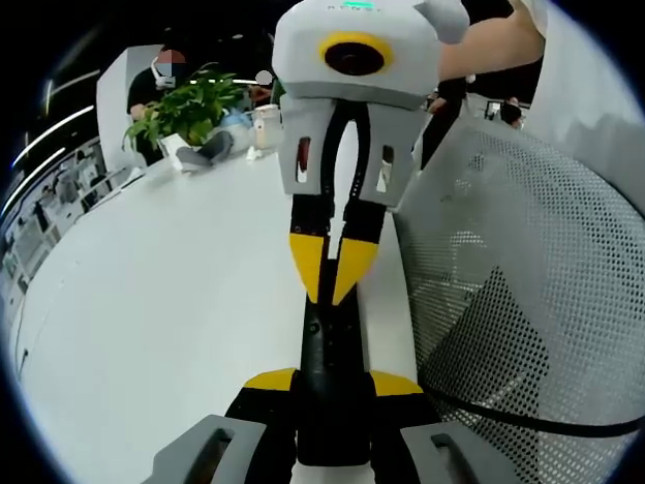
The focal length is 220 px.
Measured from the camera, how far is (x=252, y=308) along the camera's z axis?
0.165 metres

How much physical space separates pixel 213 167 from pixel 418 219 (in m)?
0.529

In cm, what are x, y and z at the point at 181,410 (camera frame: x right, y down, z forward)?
(-10.0, 11.1, 9.2)

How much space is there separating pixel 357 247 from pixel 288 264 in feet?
0.318

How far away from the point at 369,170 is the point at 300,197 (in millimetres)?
42

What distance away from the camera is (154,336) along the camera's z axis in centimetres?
13.7

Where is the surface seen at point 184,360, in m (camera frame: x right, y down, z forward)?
(-0.107, 0.087, 0.124)

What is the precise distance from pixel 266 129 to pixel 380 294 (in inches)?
21.62

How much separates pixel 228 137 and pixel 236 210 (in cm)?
39.4

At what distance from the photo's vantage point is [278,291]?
0.180m

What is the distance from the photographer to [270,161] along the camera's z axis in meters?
0.484

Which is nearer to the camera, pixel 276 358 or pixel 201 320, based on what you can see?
pixel 276 358

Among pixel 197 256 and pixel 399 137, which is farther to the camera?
pixel 197 256

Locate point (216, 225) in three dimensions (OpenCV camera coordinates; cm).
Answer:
(-14.3, -2.3, 27.0)

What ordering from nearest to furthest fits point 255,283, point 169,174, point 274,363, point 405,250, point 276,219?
point 274,363 < point 255,283 < point 405,250 < point 276,219 < point 169,174

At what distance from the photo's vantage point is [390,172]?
11.5 centimetres

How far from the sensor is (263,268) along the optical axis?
0.666 ft

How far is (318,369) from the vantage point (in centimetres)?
11.3

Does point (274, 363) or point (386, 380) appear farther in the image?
point (274, 363)

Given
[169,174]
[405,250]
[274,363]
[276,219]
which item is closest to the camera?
[274,363]

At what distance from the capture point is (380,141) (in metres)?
0.109

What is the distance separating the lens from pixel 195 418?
0.089 m

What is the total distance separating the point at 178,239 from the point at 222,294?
0.141 metres
